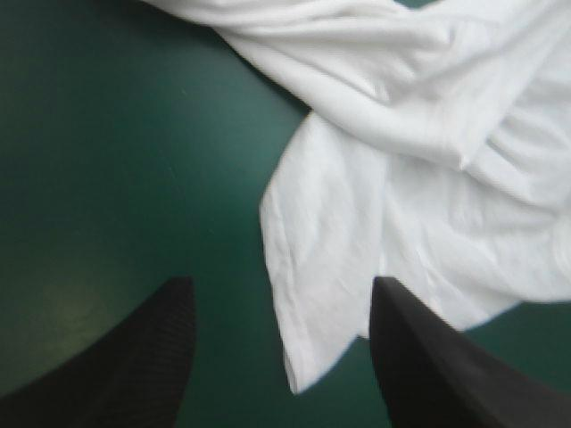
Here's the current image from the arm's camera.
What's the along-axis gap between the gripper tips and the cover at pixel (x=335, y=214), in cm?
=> 17.7 cm.
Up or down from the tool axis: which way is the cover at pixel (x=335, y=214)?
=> Down.
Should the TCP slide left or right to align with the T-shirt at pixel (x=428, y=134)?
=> Right.
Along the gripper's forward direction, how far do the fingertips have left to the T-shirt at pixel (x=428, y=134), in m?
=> 0.188 m.
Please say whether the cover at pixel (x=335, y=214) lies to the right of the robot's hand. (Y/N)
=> Y.
